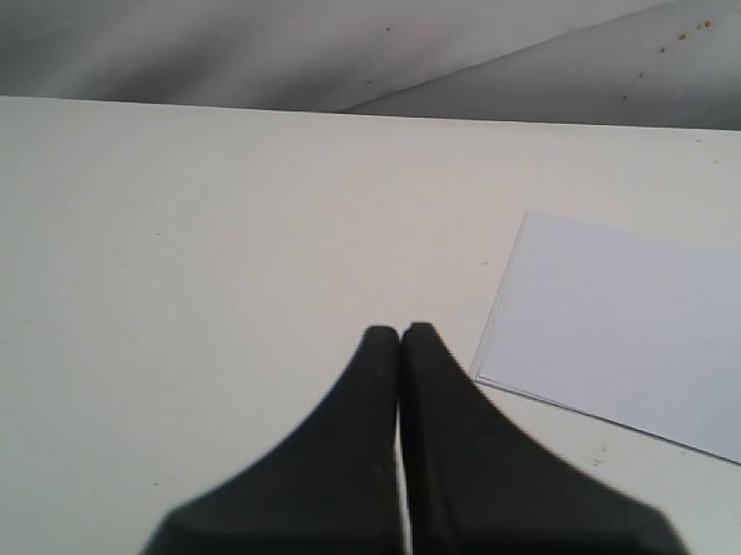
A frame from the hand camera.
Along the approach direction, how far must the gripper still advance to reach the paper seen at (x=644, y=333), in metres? 0.27 m.
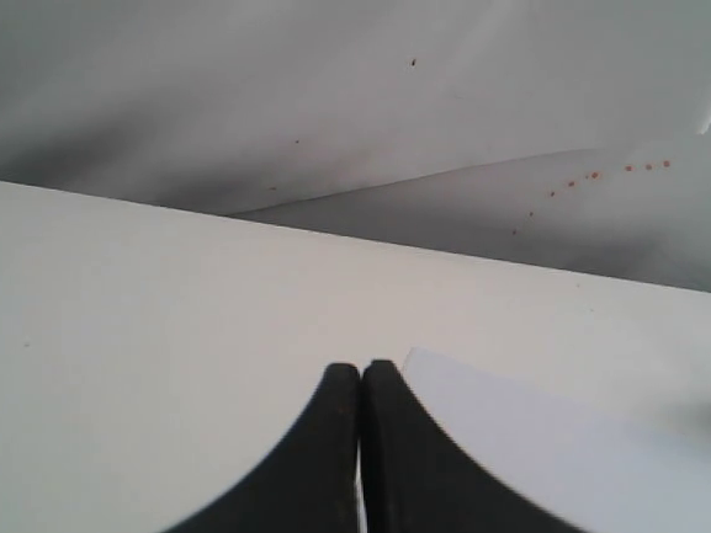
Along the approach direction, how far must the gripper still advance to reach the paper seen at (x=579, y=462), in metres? 0.29 m.
